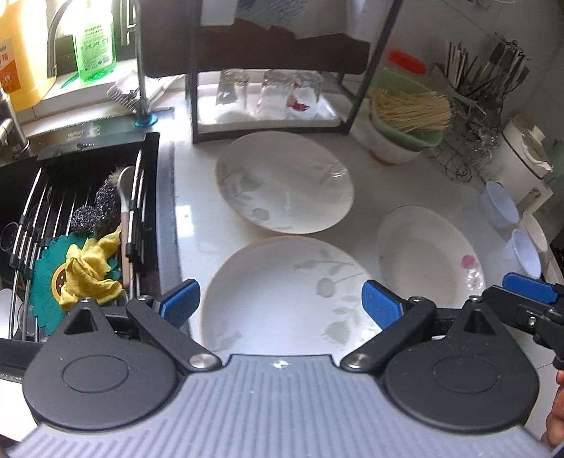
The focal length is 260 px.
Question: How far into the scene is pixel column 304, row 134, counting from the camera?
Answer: 45.7 centimeters

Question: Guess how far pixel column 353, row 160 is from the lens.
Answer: 44.6 centimeters

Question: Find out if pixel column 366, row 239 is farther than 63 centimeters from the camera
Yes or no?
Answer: No

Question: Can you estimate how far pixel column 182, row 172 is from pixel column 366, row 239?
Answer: 27.4 centimeters

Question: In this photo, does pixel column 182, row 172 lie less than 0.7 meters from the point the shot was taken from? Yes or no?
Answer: Yes

